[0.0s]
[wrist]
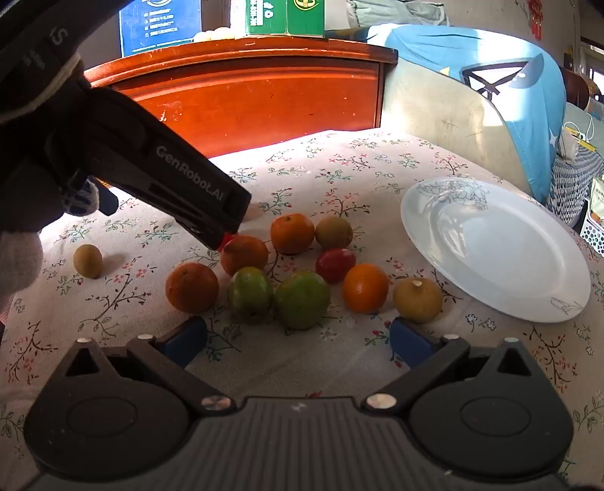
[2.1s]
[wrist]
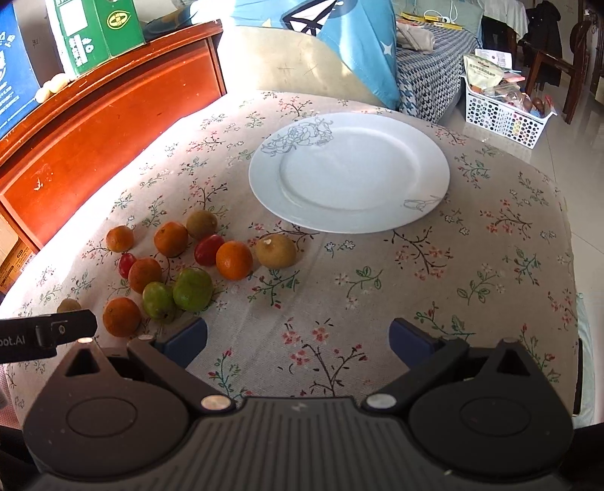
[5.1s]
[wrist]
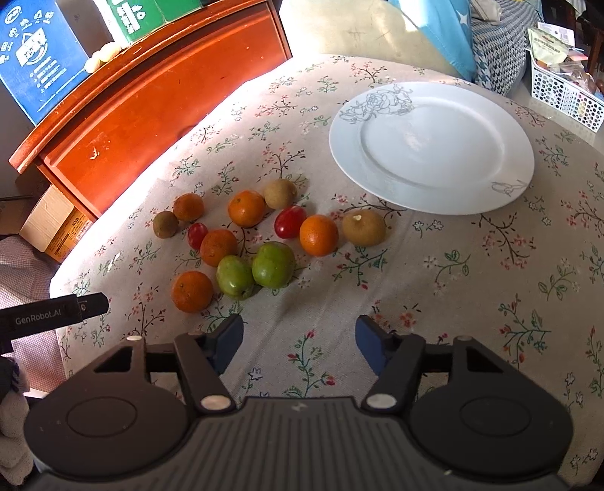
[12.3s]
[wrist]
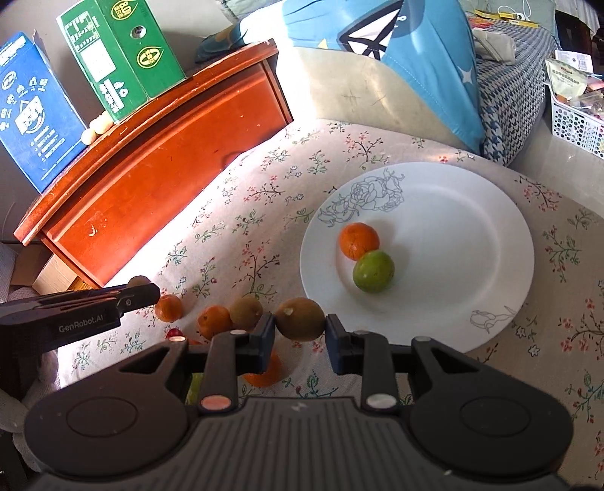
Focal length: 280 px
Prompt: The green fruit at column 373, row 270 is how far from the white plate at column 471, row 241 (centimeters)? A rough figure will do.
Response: About 10cm.

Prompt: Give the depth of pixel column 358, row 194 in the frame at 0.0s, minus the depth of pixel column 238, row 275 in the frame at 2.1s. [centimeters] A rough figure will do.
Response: 8cm.

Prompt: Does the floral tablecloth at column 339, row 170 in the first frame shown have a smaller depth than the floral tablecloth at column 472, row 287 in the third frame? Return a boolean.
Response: False

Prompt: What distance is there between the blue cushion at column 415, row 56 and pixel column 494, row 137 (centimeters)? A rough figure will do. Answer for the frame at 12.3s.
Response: About 17cm.

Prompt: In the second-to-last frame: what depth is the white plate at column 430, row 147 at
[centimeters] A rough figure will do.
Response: About 23cm.

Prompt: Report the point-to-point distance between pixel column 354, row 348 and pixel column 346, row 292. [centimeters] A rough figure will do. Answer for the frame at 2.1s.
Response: About 4cm.

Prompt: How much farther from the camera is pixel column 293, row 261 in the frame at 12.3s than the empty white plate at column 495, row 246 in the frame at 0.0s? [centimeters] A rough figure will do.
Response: 7cm.

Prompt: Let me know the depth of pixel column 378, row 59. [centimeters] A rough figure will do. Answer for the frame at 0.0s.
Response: About 38cm.

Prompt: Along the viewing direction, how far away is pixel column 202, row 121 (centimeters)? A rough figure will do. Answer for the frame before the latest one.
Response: About 39cm.

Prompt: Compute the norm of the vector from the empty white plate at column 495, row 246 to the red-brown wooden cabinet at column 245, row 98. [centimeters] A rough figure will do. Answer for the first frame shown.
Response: About 36cm.

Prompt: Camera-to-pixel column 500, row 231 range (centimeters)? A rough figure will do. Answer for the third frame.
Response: About 18cm.

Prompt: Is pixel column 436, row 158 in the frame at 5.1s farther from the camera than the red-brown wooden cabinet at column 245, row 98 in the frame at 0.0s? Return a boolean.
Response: False

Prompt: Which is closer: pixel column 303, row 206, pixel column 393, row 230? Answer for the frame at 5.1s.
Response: Pixel column 393, row 230.

